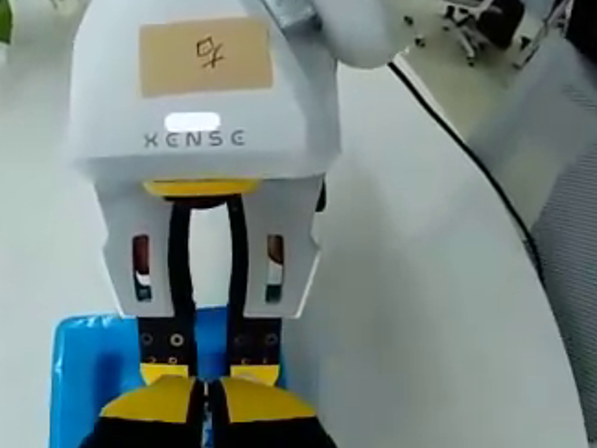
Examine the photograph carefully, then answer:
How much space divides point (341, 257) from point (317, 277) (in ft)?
0.086

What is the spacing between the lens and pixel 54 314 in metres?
0.230

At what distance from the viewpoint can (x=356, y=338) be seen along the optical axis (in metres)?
0.255

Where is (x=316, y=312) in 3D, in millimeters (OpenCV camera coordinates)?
(14, 60, 263)

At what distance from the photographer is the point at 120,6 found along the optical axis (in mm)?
66

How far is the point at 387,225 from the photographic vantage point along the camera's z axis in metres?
0.315

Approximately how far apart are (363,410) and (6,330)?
0.254 metres

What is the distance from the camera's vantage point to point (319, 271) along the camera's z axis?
28.3 centimetres

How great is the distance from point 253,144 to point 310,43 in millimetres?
35

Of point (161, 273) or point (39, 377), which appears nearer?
point (161, 273)

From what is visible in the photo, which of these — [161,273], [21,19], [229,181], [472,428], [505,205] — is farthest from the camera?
[21,19]

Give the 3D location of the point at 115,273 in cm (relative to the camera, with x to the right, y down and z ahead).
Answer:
(-6.9, 2.0, 13.5)

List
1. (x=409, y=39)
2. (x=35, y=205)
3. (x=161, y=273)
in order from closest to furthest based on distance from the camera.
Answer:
(x=161, y=273) < (x=35, y=205) < (x=409, y=39)

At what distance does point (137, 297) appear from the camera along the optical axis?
0.454 ft

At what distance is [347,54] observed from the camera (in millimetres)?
83

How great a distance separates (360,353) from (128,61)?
0.759ft

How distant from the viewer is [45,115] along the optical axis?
0.352 metres

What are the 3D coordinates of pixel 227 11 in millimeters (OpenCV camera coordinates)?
(-12, -42, 68)

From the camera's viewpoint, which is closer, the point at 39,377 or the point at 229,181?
the point at 229,181

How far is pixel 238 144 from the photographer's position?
0.233 feet

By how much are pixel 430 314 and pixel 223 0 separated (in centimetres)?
25.8

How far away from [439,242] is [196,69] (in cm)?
28.4
